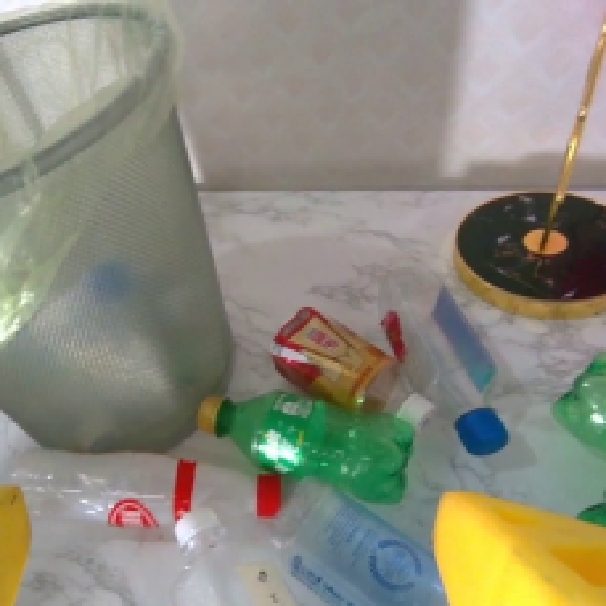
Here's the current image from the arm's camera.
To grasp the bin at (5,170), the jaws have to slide left.
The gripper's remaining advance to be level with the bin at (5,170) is 6 inches.
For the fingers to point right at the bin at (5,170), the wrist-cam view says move up.
